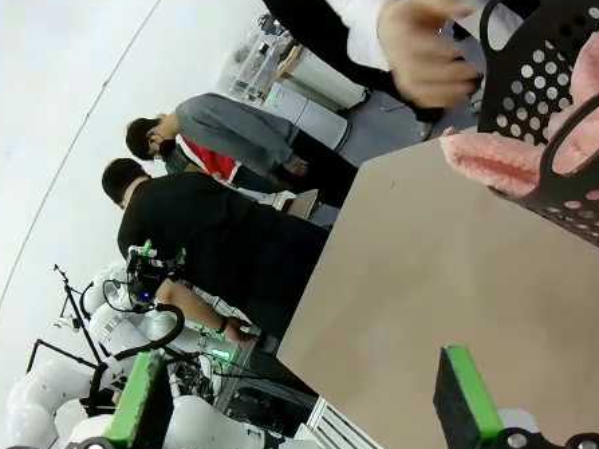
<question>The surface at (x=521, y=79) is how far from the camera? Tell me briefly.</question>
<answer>Roughly 48.8 centimetres from the viewpoint.</answer>
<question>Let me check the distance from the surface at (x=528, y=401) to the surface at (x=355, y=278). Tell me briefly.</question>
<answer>It's about 58.7 centimetres.</answer>
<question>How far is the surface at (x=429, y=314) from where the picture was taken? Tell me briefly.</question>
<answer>It's roughly 75.9 centimetres from the lens.</answer>
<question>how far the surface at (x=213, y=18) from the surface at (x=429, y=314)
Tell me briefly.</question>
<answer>Best guess: 368.4 centimetres.</answer>
